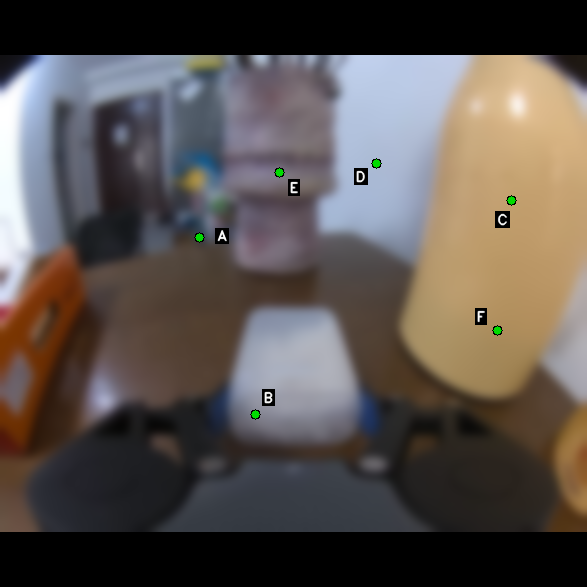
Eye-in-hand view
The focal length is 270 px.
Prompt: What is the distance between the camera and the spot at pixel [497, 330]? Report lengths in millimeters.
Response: 141 millimetres

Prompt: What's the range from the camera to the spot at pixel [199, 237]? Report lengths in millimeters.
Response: 1929 millimetres

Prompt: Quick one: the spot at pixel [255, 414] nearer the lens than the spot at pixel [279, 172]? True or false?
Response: True

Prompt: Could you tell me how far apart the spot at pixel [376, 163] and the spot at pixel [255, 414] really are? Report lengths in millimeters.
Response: 548 millimetres

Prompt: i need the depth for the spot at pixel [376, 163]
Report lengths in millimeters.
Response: 476 millimetres

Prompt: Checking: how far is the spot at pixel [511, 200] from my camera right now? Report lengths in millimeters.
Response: 105 millimetres

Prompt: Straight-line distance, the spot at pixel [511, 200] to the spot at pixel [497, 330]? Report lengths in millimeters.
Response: 82 millimetres

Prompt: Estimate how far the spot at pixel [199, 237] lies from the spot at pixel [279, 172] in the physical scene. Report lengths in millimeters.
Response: 1898 millimetres

